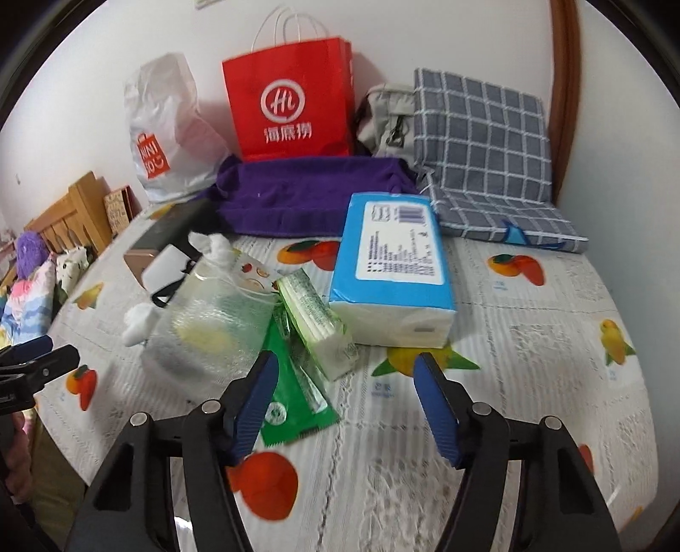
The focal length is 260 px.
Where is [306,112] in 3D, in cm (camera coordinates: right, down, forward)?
(-7.1, -32.0, 39.2)

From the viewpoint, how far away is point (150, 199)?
48.3 centimetres

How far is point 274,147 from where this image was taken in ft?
1.469

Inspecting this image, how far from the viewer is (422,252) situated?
203 mm

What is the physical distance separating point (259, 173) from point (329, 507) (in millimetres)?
517

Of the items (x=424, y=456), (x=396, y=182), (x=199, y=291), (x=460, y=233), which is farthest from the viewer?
(x=396, y=182)

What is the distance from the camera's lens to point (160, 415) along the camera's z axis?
6.57 inches

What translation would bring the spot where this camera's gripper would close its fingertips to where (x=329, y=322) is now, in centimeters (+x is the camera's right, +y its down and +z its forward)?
(-1.2, -1.6, 3.5)

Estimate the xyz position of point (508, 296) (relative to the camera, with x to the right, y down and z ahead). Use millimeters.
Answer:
(173, 8, 239)

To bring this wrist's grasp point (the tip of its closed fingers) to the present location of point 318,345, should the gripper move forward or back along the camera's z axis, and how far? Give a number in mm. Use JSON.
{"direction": "forward", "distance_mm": 30}

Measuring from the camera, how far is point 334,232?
318 millimetres

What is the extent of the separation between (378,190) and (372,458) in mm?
362

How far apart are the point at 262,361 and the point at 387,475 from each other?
11.9 centimetres

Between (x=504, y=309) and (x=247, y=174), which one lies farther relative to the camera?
(x=247, y=174)

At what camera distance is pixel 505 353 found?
194 millimetres

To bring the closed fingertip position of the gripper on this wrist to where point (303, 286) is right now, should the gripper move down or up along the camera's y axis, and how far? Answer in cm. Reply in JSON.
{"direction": "up", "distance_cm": 3.8}

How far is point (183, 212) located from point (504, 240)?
0.422 m

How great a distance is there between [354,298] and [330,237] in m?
0.163

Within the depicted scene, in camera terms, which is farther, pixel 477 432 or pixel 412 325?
pixel 412 325

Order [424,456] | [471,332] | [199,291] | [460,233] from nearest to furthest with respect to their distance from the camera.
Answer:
[424,456], [199,291], [471,332], [460,233]

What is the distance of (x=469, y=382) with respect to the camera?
7.12 inches

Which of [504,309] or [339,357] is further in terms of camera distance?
[504,309]

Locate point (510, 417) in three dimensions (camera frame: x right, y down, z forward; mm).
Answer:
(127, 99, 155)

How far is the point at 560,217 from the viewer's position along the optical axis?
30.9 centimetres

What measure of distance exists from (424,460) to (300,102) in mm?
527

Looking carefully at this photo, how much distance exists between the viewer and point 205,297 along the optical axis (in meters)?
0.184

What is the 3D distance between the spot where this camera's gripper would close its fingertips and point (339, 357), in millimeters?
46
